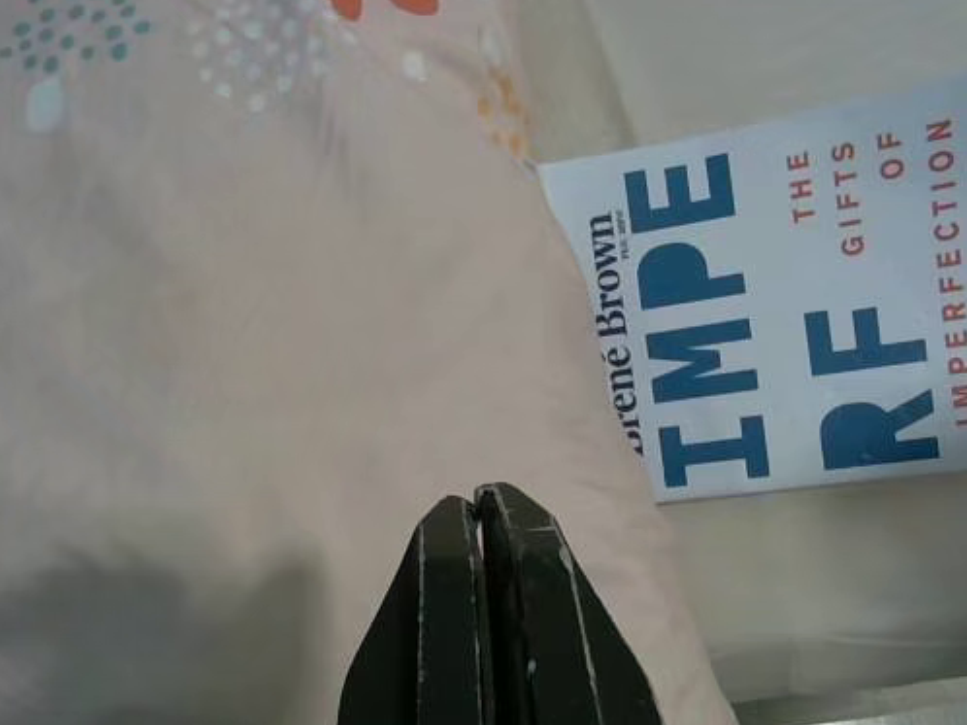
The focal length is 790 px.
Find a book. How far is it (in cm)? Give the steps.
Position in the image: (826, 300)
Opposite edges: (789, 120), (869, 479)
Apparent span = sqrt((869 - 789)**2 + (479 - 120)**2) = 368 px
Real span ~ 14.6 cm
Distance from the camera = focal length * real span / apparent span = 790 * 14.6 / 368 = 31.3 cm
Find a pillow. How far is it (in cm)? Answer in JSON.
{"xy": [181, 457], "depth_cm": 23.4}
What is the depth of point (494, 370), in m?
0.264
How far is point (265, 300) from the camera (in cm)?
25.5
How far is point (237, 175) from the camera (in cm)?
27.3
